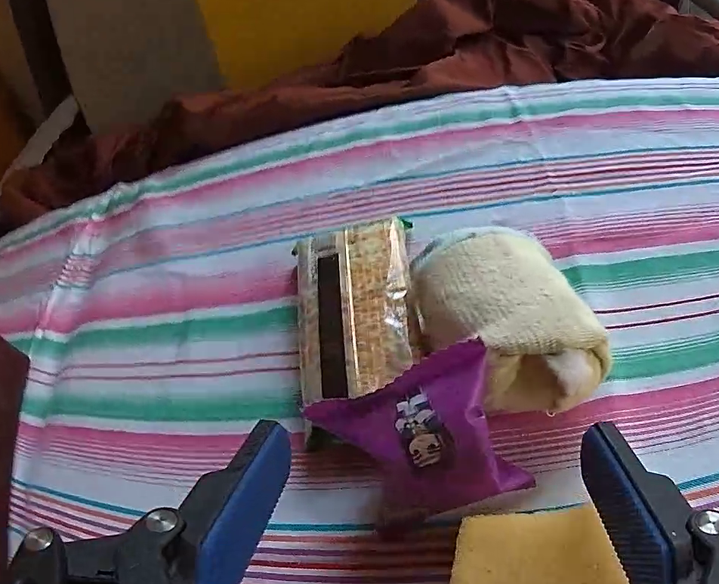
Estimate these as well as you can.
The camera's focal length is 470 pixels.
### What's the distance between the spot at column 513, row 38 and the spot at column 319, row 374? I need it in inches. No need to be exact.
Somewhere around 16 in.

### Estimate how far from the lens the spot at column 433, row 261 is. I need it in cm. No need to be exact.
I'd say 17 cm.

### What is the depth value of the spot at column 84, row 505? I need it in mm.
The camera is 189 mm from the spot at column 84, row 505.

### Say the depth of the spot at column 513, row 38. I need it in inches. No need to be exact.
The camera is 16 in from the spot at column 513, row 38.

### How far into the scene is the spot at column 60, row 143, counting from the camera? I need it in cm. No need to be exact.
Close to 81 cm.

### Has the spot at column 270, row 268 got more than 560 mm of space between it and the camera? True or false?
false

